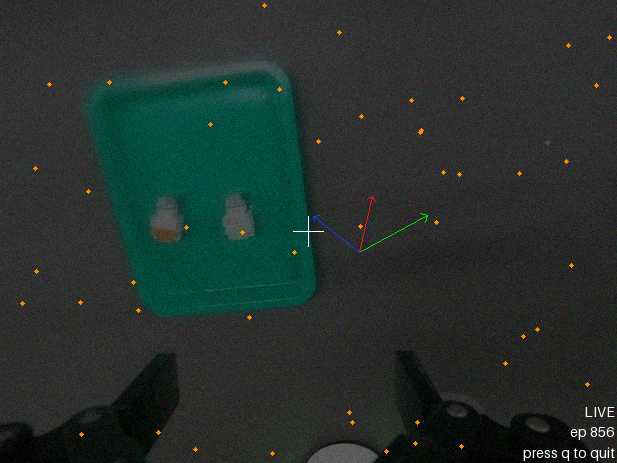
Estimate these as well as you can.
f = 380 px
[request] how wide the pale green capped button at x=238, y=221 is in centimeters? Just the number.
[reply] 4.3
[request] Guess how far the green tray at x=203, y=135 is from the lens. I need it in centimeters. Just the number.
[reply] 50.3
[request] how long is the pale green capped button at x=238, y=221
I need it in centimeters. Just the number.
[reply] 6.3
